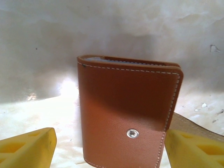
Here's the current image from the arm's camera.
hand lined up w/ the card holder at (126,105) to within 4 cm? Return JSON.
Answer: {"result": true}
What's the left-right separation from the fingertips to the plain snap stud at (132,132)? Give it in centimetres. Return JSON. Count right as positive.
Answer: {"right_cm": 1.7}
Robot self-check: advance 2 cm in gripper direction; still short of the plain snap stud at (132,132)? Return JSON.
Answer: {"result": false}
